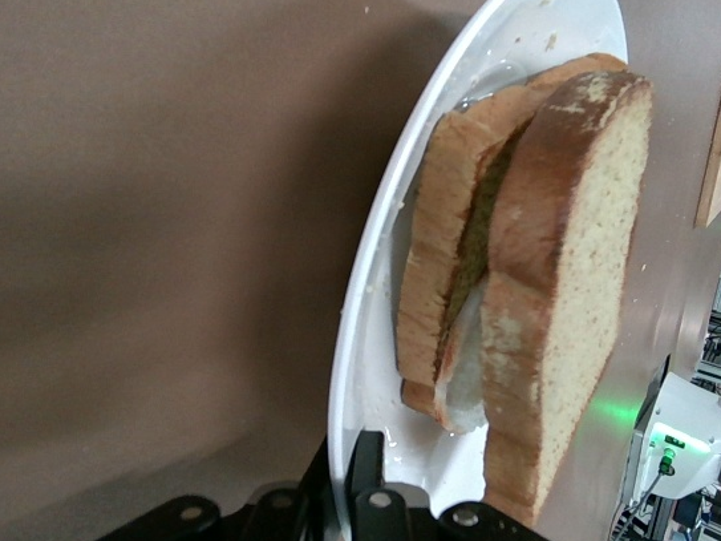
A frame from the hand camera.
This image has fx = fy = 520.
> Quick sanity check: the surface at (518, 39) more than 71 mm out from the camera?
Yes
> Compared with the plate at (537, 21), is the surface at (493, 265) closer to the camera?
Yes
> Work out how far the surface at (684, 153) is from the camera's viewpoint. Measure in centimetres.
58.6 cm
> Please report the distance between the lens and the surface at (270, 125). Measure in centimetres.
13.9 cm
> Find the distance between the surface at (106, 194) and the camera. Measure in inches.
4.4 in
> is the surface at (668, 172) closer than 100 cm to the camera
Yes
